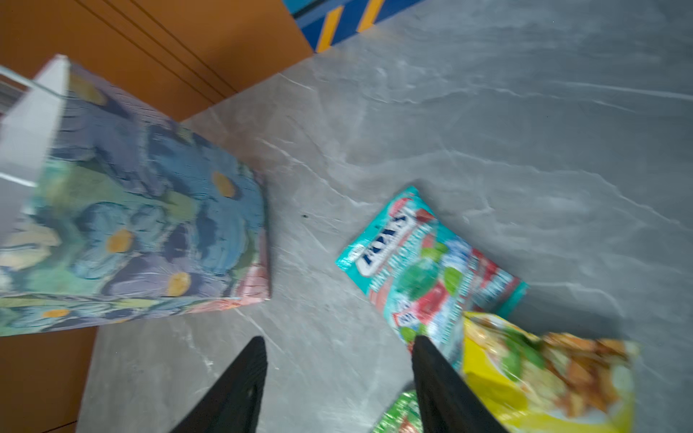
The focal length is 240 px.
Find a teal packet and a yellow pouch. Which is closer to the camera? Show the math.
Teal packet: pixel (427, 278), depth ≈ 25.2 cm
Yellow pouch: pixel (554, 382), depth ≈ 17.9 cm
Depths: 17.9 < 25.2
Answer: yellow pouch
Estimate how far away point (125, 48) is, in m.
0.44
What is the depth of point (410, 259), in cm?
26.5
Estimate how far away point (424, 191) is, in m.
0.31
